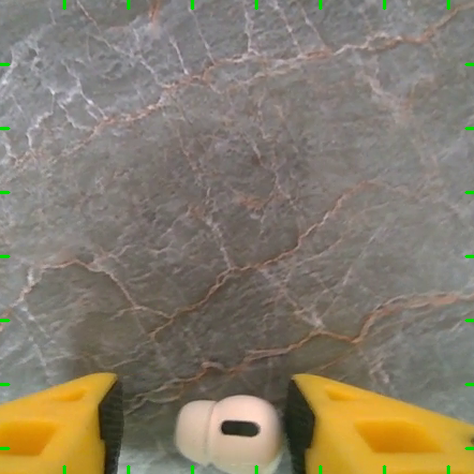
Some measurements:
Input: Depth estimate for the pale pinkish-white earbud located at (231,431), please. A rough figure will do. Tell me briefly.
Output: About 3 in.
